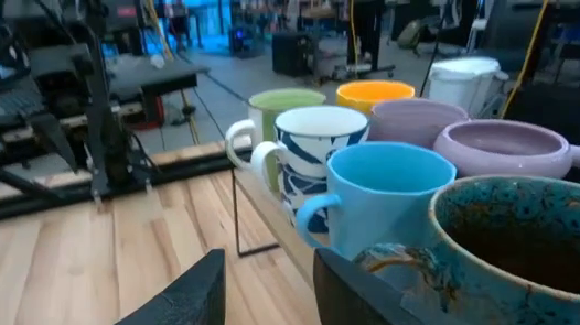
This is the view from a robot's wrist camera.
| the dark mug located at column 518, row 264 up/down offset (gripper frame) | down: 0.06 m |
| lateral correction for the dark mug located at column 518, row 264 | right |
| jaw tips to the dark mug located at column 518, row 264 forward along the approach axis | 0.09 m |
